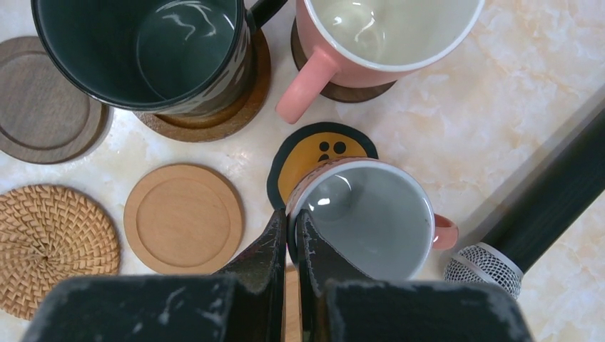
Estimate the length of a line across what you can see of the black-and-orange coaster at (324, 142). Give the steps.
Real span ≈ 8.3 cm
Opposite edges: (267, 181), (361, 131)
Apparent span = √((361 - 267)² + (181 - 131)²) = 106 px
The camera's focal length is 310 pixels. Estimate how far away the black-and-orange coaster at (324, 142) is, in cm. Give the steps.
Distance = focal length · real span / apparent span = 310 · 8.3 / 106 = 24.3 cm
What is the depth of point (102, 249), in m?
0.233
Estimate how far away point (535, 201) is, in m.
0.231
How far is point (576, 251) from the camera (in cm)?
26.7
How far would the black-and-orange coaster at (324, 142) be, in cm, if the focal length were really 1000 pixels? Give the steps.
Distance = focal length · real span / apparent span = 1000 · 8.3 / 106 = 78.3 cm
